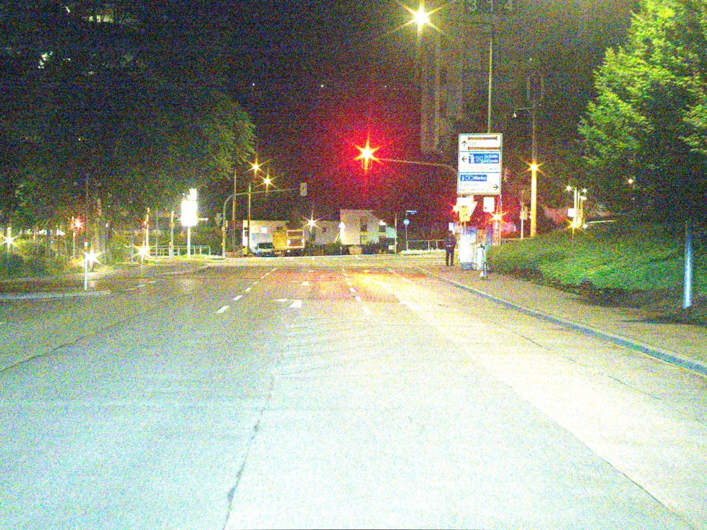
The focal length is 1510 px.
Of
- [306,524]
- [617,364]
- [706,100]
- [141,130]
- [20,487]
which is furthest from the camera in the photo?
[141,130]

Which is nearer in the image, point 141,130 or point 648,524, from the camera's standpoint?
point 648,524

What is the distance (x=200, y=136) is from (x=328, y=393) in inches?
1823

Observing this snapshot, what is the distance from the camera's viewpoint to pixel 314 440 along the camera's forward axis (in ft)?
37.3

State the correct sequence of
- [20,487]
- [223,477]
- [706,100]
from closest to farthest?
[20,487], [223,477], [706,100]

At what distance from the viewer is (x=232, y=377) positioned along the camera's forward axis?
16.1 m

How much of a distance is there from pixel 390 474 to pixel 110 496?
190 centimetres

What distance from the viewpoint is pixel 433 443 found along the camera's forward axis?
36.5 feet

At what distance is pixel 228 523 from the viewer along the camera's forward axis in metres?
7.98

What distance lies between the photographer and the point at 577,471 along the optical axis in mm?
9938

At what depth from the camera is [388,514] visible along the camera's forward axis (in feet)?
26.9

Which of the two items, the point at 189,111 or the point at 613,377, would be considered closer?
the point at 613,377

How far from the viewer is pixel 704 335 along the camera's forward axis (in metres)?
22.9

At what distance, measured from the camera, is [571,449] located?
1097cm

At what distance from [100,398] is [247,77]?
162 feet

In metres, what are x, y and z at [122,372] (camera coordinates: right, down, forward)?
(-2.50, 1.15, 16.32)

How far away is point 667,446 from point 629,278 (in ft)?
90.2

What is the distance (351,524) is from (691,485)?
8.56 feet

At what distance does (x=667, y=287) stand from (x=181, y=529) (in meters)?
28.7

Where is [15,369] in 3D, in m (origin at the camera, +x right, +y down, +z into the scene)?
(-3.71, 1.14, 16.62)

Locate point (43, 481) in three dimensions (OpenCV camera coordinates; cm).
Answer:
(-189, 131, 923)

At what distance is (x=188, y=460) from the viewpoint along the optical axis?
33.2ft
